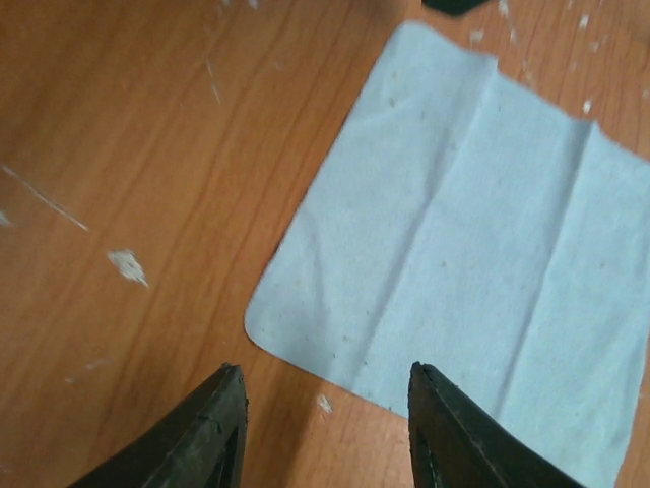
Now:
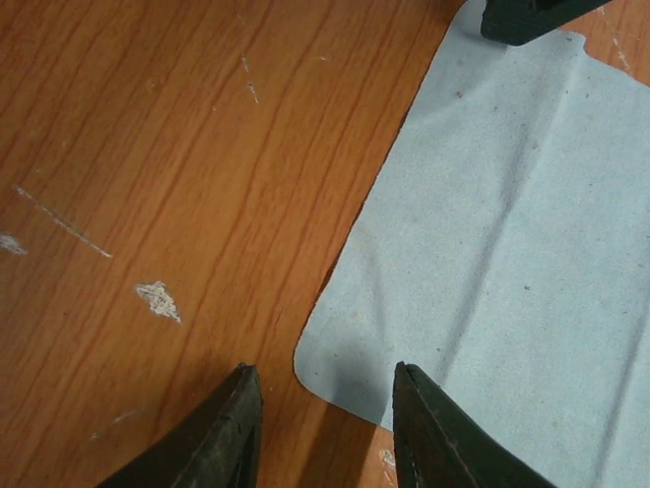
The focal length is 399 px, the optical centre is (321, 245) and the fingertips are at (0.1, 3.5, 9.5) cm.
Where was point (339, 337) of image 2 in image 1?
[284, 300]
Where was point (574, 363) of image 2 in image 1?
[480, 327]
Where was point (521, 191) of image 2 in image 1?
[441, 184]
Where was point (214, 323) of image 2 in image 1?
[177, 287]
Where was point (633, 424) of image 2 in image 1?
[525, 376]
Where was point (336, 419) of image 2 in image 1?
[279, 369]
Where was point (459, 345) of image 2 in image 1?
[385, 309]
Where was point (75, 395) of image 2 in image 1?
[52, 345]
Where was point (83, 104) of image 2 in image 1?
[64, 97]
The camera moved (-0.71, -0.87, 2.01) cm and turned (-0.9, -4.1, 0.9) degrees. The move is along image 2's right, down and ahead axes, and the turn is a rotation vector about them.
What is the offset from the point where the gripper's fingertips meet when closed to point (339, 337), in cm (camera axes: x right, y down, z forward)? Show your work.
Match in image 1: (284, 300)
Lens distortion: small
Without the rotation = (284, 300) rotated by (0.9, 4.1, -0.9) degrees = (314, 294)
Shift in y = 294 - 337 = -43 px
Pixels from centre = 294 - 245 = 49 px
Depth = (focal length * move down - pixels from centre * move ahead) / shift = (399 * (-0.87) - 49 * 2.01) / (-43) = (-347.13 - 98.49) / (-43) = -445.62 / (-43) = 10.4 cm
Right of the camera = (x - centre x) * depth / focal length = (339 - 321) * 10.4 / 399 = 0.5 cm
Down from the camera = (y - centre y) * depth / focal length = (337 - 245) * 10.4 / 399 = 2.4 cm
From the fingertips = (right, down, depth) - fingertips = (0.5, 2.4, 10.4) - (0.1, 3.5, 9.5) = (0.4, -1.1, 0.9) cm
Between the fingers? maybe
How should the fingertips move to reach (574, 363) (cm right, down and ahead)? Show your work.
Match in image 1: (480, 327)
Lens distortion: small
Without the rotation = (480, 327) rotated by (0.9, 4.1, -0.9) degrees = (515, 320)
Shift in x = 515 - 574 = -59 px
Pixels from centre = 515 - 321 = 194 px
Depth = (focal length * move right - pixels from centre * move ahead) / shift = (399 * (-0.71) - 194 * 2.01) / (-59) = (-283.29 - 389.94) / (-59) = -673.23 / (-59) = 11.4 cm
Right of the camera = (x - centre x) * depth / focal length = (574 - 321) * 11.4 / 399 = 7.2 cm
Down from the camera = (y - centre y) * depth / focal length = (363 - 245) * 11.4 / 399 = 3.4 cm
From the fingertips = (right, down, depth) - fingertips = (7.2, 3.4, 11.4) - (0.1, 3.5, 9.5) = (7.1, -0.1, 1.9) cm
Between the fingers? no
